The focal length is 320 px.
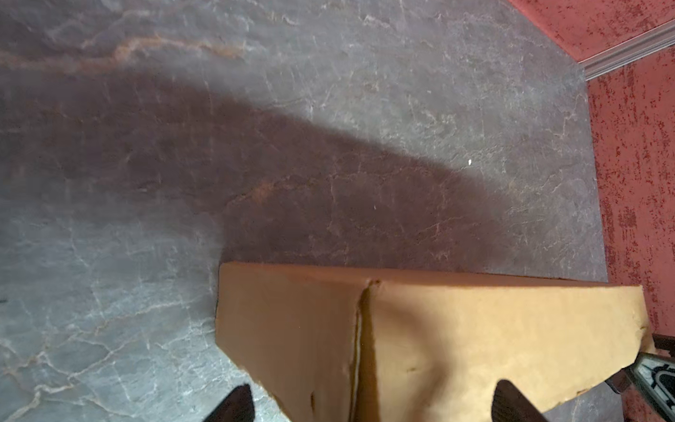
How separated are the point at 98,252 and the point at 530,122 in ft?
1.87

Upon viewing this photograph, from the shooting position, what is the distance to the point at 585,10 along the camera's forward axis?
554mm

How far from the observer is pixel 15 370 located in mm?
174

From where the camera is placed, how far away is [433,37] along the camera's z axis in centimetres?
38.9

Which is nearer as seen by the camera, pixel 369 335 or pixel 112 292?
pixel 369 335

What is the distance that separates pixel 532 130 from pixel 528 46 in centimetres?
14.9

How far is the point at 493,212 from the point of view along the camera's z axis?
1.351 feet

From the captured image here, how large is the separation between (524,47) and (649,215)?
0.43 meters

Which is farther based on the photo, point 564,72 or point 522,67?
point 564,72

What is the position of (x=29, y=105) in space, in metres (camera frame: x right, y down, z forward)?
(-0.162, -0.052, 0.191)

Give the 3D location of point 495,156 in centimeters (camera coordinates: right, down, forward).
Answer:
(22.3, -7.2, 43.1)

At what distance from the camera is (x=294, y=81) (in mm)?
278

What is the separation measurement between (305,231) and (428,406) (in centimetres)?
17.9

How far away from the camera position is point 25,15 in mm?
196

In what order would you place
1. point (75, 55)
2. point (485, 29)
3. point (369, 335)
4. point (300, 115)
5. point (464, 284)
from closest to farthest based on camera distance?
point (369, 335)
point (464, 284)
point (75, 55)
point (300, 115)
point (485, 29)

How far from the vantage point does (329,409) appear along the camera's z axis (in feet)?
0.32

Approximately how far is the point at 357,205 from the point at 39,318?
21.2cm

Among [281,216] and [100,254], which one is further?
[281,216]

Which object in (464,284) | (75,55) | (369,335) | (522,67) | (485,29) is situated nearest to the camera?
(369,335)

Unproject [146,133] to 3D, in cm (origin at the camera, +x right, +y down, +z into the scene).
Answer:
(-11.7, -4.5, 21.7)

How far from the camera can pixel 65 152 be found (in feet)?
0.64

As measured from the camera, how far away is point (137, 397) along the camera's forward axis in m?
0.20

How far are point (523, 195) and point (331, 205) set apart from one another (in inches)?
13.38
